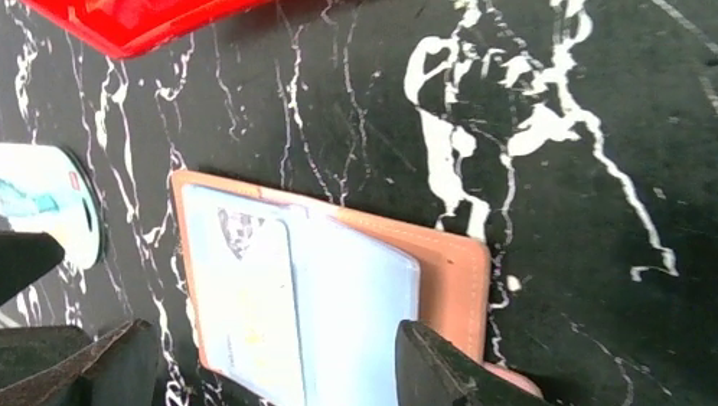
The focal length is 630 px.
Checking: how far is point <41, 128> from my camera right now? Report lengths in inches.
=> 15.3 inches.
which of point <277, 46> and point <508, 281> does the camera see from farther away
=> Point <277, 46>.
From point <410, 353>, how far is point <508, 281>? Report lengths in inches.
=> 2.7 inches.
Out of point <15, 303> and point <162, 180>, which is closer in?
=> Point <162, 180>.
